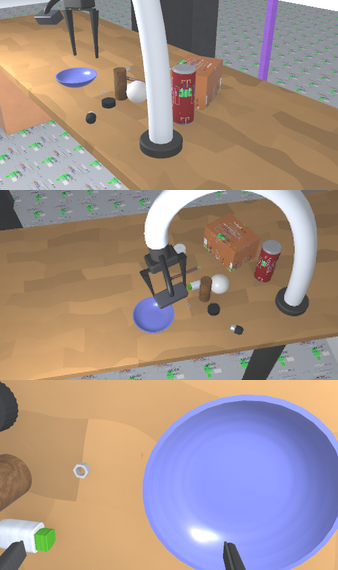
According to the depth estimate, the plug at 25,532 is 222mm from the camera.
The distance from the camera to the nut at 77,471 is 217mm.
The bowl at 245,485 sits 204mm from the camera.
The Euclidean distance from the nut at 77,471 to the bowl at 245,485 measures 115mm.
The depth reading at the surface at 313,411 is 187mm.
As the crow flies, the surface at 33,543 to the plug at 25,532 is 10mm.
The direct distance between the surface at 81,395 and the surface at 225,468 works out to 104mm.
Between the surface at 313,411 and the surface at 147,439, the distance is 102mm.
